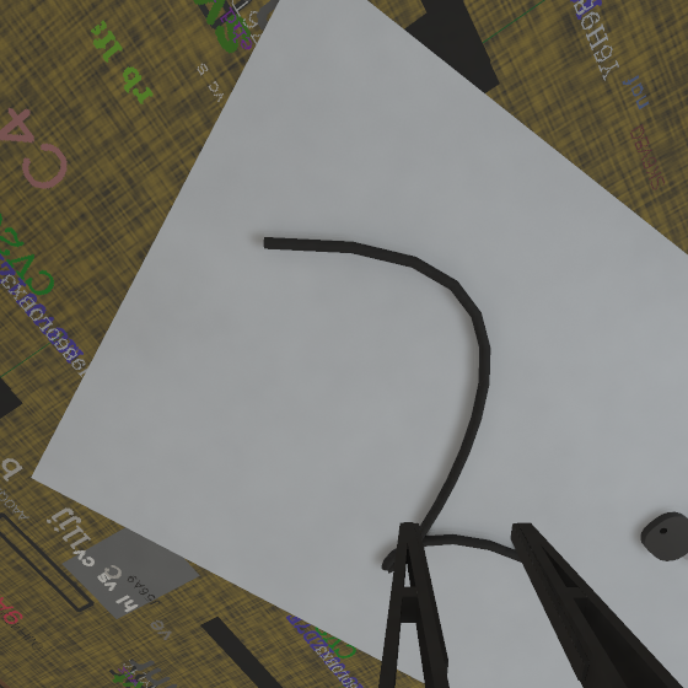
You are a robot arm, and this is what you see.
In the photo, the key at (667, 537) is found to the right of the gripper.
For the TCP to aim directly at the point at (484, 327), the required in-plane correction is 3 cm to the right and 3 cm up.
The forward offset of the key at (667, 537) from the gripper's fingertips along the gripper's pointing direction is 9 cm.
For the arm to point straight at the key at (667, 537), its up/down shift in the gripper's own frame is 9 cm down.
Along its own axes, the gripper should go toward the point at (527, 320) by 5 cm to the right and 3 cm up.
